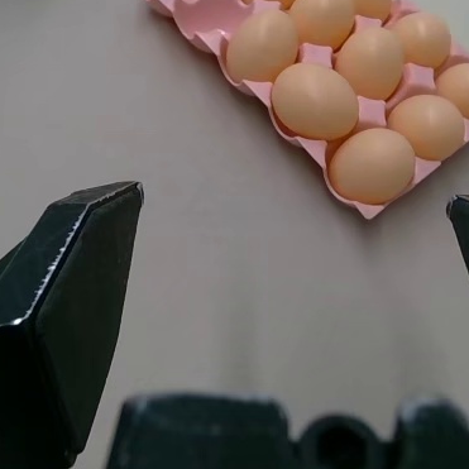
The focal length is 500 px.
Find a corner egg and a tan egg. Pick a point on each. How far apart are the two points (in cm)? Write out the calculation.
Corner egg: pixel (429, 121), depth ≈ 27.0 cm
Tan egg: pixel (263, 46), depth ≈ 27.9 cm
Difference in the image plane ≈ 9.9 cm
Depth difference = 27.9 - 27.0 = 0.9 cm
Total distance = √(difference in the image plane² + depth difference²) = √(9.9² + 0.9²) = 9.9 cm
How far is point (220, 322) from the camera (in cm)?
23.9
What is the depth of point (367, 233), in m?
0.276
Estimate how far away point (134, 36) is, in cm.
33.1
